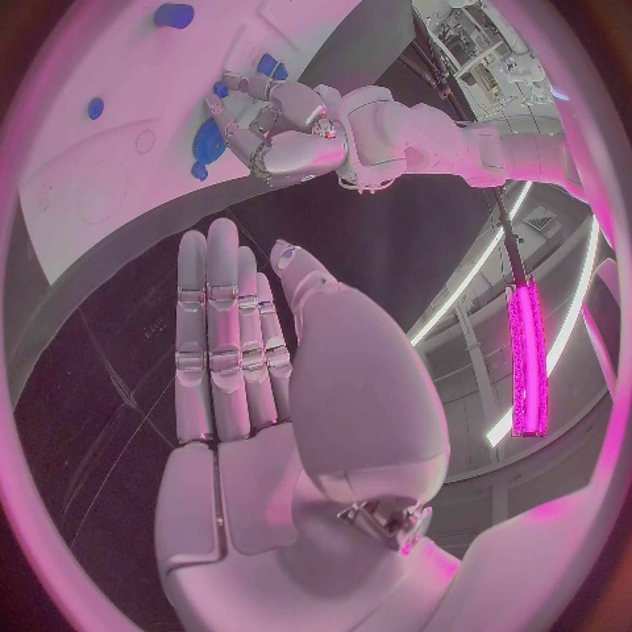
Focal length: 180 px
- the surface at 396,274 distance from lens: 101.3 cm
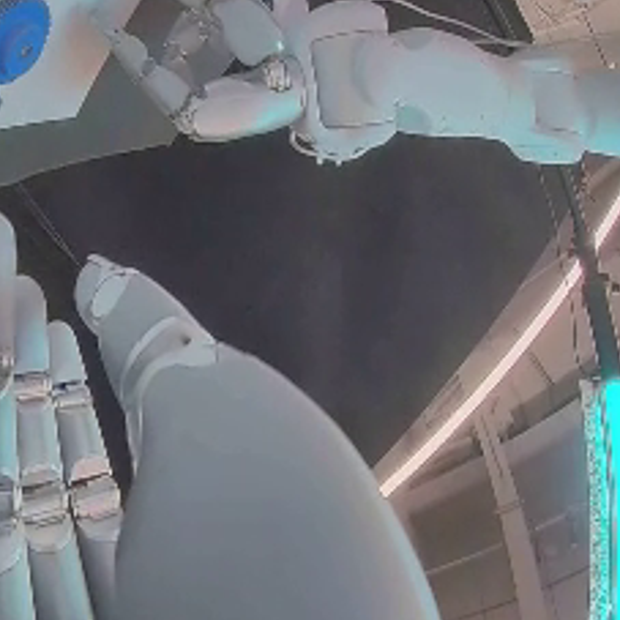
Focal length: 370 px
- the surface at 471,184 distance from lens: 109.4 cm
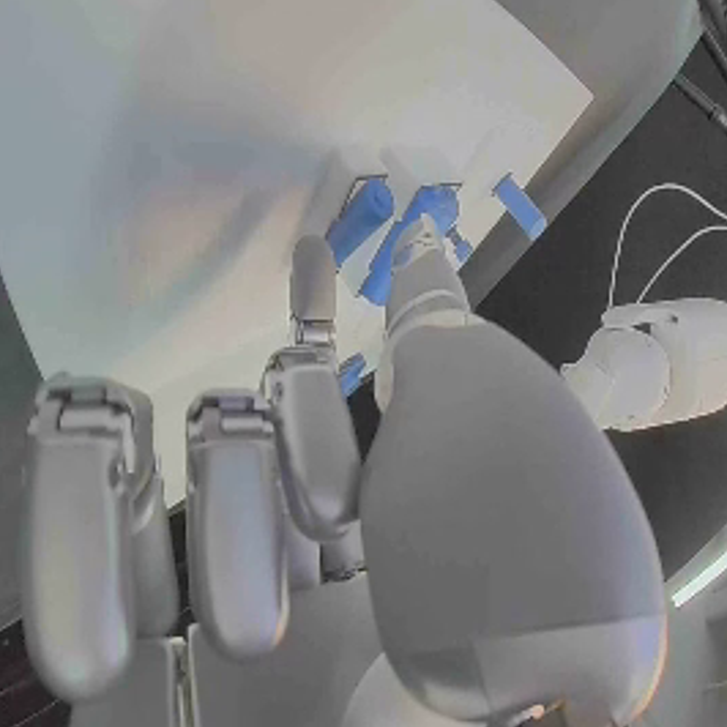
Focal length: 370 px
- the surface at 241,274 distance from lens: 14.3 cm
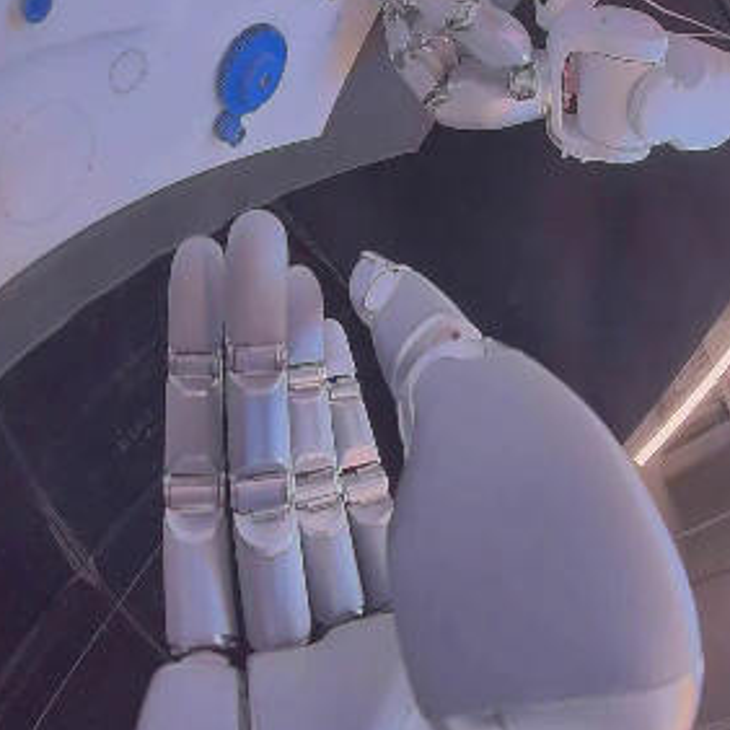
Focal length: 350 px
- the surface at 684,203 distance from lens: 69.0 cm
